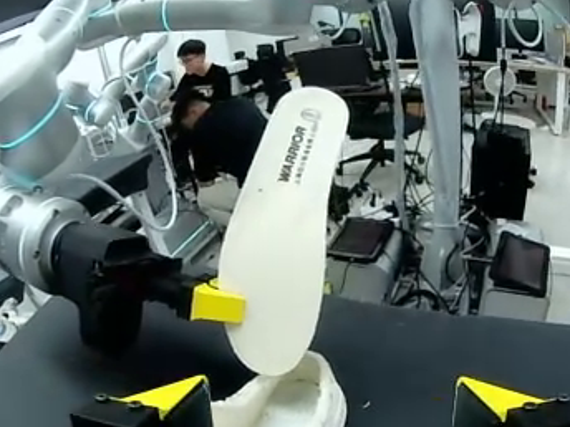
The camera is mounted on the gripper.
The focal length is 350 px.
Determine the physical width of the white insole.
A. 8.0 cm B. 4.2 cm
A
